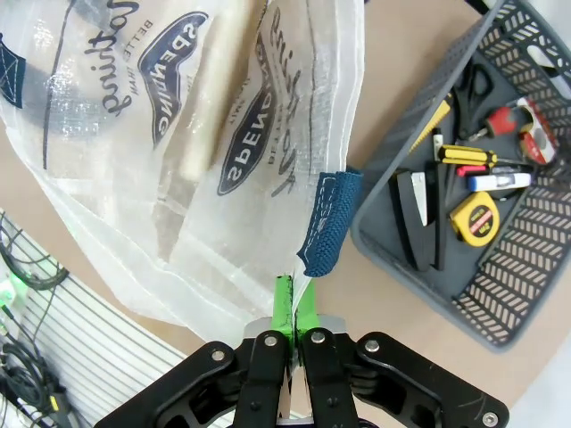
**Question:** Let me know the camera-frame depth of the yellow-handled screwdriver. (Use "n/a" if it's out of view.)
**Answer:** approx. 13.2 inches

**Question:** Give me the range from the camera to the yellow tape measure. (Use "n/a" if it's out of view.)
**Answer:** approx. 13.8 inches

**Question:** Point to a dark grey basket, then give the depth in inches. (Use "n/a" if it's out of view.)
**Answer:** 522,268, 11.7 inches

